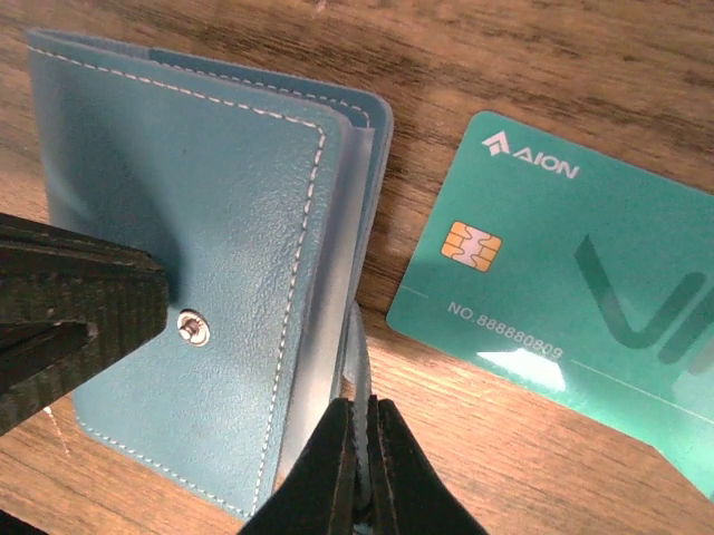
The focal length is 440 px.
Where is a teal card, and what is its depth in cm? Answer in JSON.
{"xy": [559, 273], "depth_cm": 9.1}
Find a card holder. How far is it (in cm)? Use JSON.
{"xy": [234, 172], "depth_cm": 7.7}
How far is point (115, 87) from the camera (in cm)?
8.1
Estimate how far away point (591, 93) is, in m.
0.078
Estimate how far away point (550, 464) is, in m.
0.111
